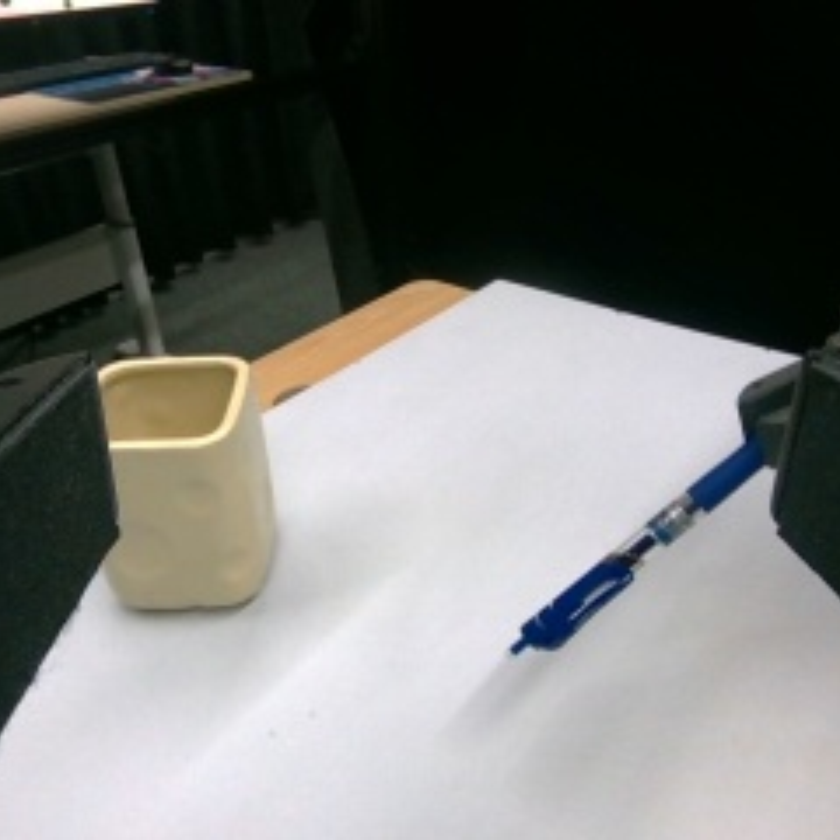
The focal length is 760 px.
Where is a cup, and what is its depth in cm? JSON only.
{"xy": [187, 449], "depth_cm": 33.0}
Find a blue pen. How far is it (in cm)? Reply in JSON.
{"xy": [554, 624], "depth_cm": 31.8}
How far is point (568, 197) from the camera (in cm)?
123.8
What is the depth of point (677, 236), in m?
1.10
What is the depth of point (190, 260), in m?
2.54
